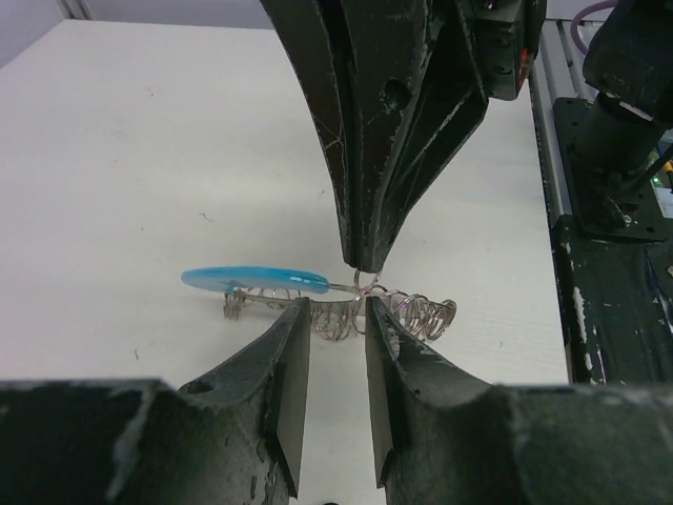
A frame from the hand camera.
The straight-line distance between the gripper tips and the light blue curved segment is 3 cm.
